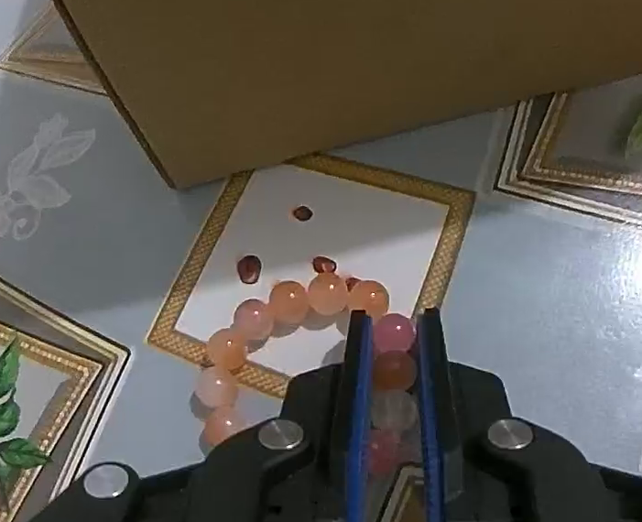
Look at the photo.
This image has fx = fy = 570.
Query: Is the spot at pixel column 254, row 314 nearer than 200 mm to the camera or not? Write 1 for yes and 0 for no.
Result: 1
Query: The spot at pixel column 386, row 207: more than 78 mm from the lens or not? Write 1 for yes and 0 for no.
Result: 1
Query: Give me the range from the camera to the spot at pixel column 408, row 233. A rough figure will do.
Result: approx. 144 mm
Query: Can you see whether the spot at pixel column 442, row 444 or the spot at pixel column 367, row 267 is farther from the camera?
Result: the spot at pixel column 367, row 267
